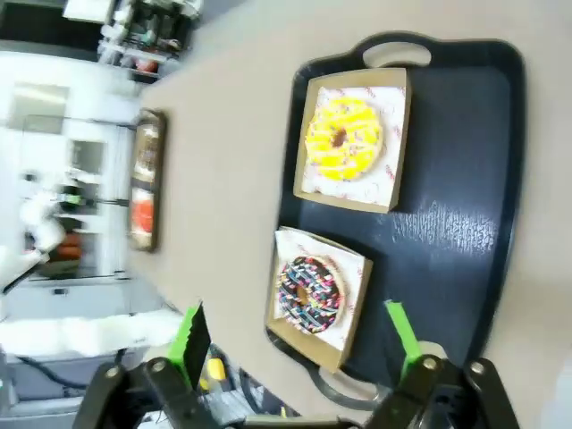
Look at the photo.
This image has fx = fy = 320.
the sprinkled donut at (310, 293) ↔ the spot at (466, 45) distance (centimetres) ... 31
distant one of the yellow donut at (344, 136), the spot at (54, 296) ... spot at (54, 296)
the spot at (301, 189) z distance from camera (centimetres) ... 39
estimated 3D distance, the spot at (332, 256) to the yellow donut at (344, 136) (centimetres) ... 13
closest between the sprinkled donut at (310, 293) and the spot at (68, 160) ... sprinkled donut at (310, 293)
